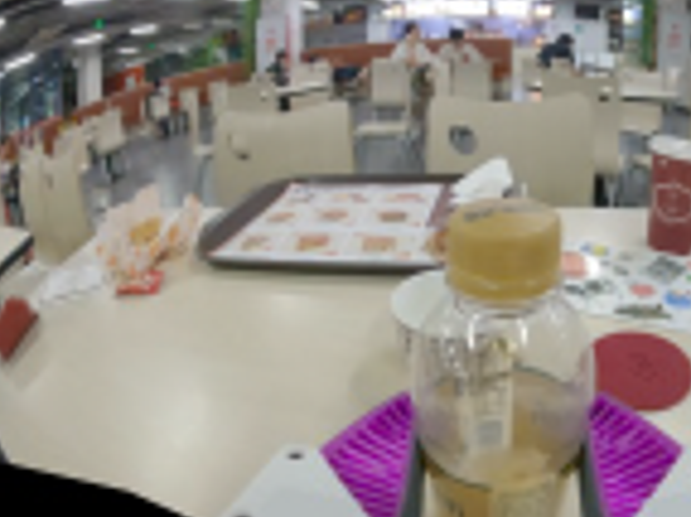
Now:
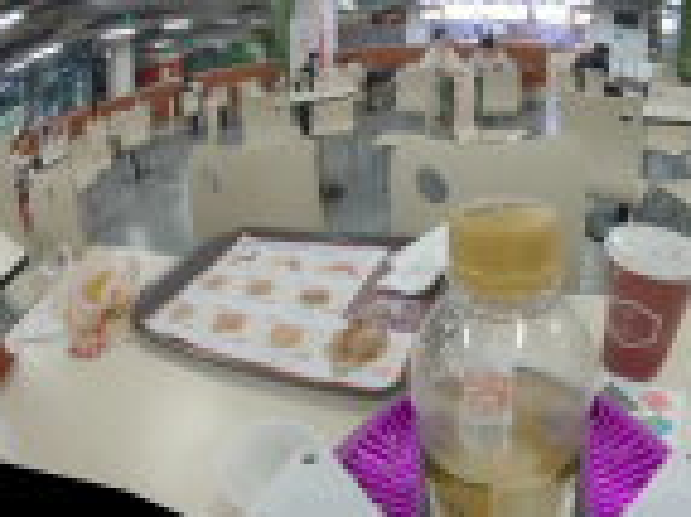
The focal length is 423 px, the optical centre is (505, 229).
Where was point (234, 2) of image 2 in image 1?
[200, 5]
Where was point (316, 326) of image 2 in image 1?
[405, 234]
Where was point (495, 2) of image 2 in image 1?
out of view
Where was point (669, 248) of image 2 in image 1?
out of view
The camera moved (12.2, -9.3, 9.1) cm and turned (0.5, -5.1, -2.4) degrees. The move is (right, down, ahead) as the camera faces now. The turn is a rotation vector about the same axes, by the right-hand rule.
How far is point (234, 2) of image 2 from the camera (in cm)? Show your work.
In image 1: (200, 5)
Lens distortion: too large to triangulate
Depth ≈ 590.8 cm
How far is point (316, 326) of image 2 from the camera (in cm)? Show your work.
In image 1: (405, 234)
Lens distortion: too large to triangulate
Depth ≈ 39.7 cm
